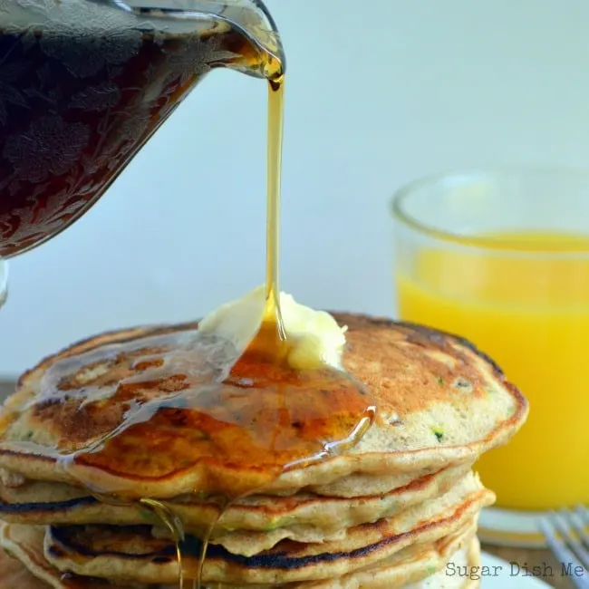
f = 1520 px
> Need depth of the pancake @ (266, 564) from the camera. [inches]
roughly 12.7 in
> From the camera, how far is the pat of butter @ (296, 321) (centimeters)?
roughly 35.2 cm
